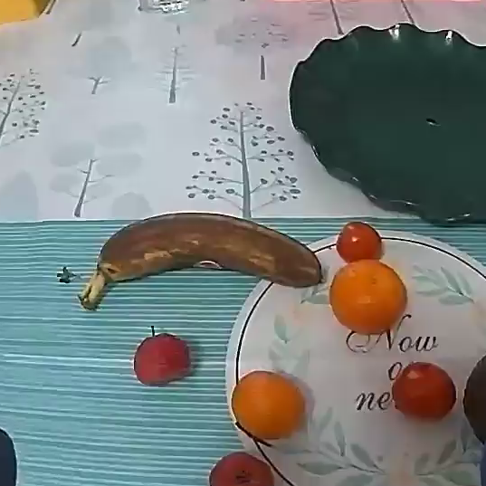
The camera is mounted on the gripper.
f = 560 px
Input: Reading this photo right to left, which comes first, the small orange seen at (368, 294) or the brown banana?
1. the brown banana 2. the small orange
Output: 2
Input: Along the camera's left-right direction, which way would the brown banana have to move to get farther from the small orange seen at (368, 294): left or right?
1. left 2. right
Output: 1
Input: With y measured downward from the top of the image, whose center has the lower y number, the brown banana or the tomato-like fruit seen at (424, 388)?
1. the tomato-like fruit 2. the brown banana
Output: 2
